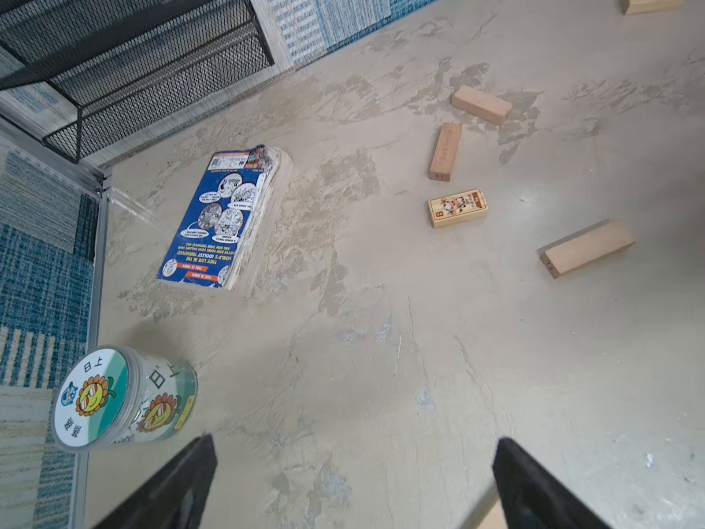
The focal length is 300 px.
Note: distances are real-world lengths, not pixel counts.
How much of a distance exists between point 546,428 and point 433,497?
0.109m

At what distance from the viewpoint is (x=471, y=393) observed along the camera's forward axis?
27.4 centimetres

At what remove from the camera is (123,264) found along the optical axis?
1.456ft

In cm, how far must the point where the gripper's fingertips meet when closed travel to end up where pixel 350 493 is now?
22.3

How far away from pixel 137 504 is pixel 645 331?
359 mm

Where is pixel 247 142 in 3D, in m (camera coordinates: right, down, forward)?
(-0.171, -0.187, 0.480)

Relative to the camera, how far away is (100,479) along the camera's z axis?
329 millimetres

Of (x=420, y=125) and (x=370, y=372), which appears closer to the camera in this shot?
(x=370, y=372)

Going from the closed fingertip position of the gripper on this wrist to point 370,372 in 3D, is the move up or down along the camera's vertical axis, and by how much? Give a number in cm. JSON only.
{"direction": "down", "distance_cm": 5.3}

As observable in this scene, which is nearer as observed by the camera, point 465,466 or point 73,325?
point 465,466

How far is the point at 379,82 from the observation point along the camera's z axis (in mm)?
457

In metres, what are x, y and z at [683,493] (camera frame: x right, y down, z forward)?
(0.240, 0.155, 0.219)

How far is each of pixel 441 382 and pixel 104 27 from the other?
63.3 centimetres

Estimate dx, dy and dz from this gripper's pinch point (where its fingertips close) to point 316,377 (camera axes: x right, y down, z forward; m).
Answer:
(-0.038, 0.061, 0.218)

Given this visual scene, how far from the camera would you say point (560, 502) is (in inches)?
2.59

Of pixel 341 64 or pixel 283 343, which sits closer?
pixel 283 343

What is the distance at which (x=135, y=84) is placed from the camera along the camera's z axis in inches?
18.85

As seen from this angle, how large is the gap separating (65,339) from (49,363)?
0.040 metres

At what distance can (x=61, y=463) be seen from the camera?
15.10 inches

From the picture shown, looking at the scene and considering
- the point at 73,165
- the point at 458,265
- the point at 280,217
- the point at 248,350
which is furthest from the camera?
the point at 73,165

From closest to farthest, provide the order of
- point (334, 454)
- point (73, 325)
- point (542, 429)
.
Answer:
point (542, 429) < point (334, 454) < point (73, 325)

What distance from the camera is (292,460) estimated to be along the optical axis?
0.951 ft

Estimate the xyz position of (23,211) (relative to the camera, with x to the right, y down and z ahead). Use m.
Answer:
(-0.500, -0.075, 0.450)

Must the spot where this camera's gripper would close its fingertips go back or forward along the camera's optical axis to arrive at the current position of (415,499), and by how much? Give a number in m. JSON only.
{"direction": "forward", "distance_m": 0.160}

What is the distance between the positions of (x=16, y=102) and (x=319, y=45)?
1.595ft

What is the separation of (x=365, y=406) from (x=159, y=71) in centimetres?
56.5

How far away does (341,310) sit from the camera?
1.097 feet
